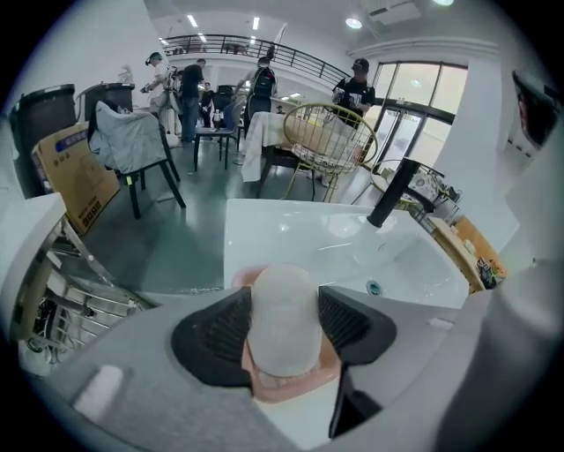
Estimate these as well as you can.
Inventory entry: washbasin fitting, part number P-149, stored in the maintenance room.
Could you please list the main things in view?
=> Gripper, white oval object, pink dish, sink, black faucet, chairs, cardboard box, people
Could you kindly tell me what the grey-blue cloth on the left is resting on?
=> The grey-blue cloth is draped over a chair.
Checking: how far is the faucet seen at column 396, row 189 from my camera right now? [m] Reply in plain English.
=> In this image, the depth of the faucet seen at column 396, row 189 is roughly 0.247 m.
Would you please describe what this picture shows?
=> A black gripper is at a white oval object on a pink dish by a white sink, with chairs and several people in a large bright room behind.
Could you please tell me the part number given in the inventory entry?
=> The part number is P-149.
